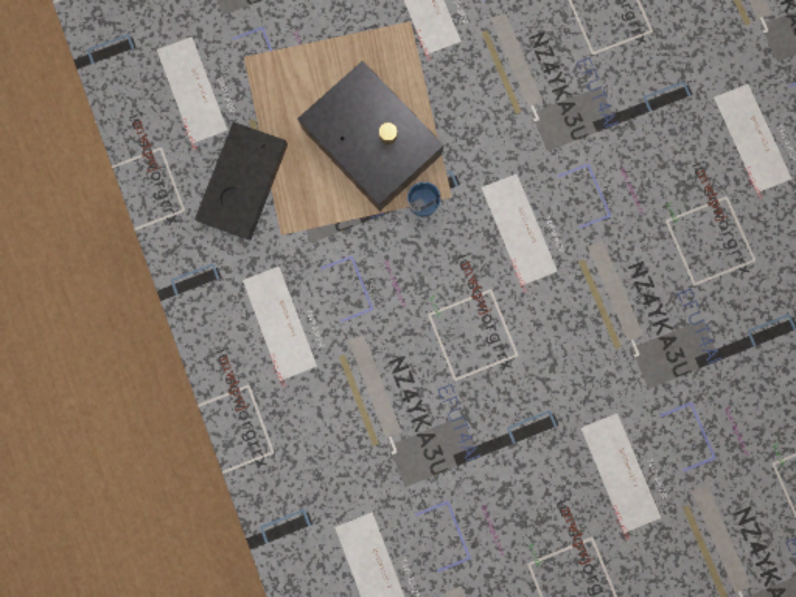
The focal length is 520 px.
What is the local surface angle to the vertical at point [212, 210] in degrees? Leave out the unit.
89
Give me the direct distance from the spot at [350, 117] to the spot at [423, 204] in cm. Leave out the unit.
15.4
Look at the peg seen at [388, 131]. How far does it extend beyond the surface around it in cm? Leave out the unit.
1.5
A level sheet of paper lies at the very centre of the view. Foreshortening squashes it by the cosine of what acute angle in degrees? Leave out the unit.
4
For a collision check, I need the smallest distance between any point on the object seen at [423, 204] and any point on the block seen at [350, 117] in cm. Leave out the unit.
1.0
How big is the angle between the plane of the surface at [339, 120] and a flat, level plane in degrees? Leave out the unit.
0
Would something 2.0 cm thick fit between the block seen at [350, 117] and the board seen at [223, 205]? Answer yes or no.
Yes
